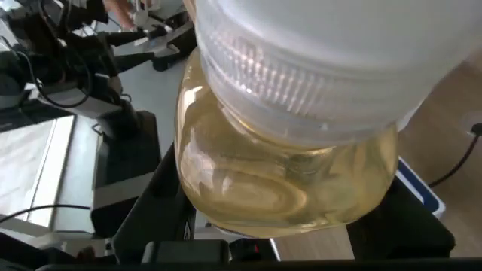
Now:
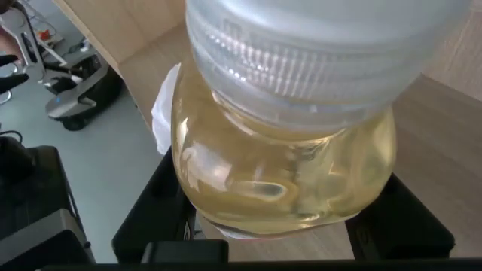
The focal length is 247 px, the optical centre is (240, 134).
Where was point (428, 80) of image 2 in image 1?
out of view
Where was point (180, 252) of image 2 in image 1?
on the gripper
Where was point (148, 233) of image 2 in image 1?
on the gripper
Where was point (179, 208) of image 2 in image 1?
on the gripper
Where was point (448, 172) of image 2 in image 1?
out of view
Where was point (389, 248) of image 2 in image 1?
on the gripper
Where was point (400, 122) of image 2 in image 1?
out of view
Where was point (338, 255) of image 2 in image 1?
out of view
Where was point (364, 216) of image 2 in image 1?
on the gripper
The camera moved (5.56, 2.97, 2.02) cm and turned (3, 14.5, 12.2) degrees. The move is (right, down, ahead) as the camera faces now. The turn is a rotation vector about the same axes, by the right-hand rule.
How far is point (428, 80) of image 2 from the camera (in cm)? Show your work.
In image 1: out of view, so can't triangulate
Depth: about 43.4 cm
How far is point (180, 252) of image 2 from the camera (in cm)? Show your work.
In image 1: it moves with the camera, so can't triangulate
Depth: about 6.3 cm
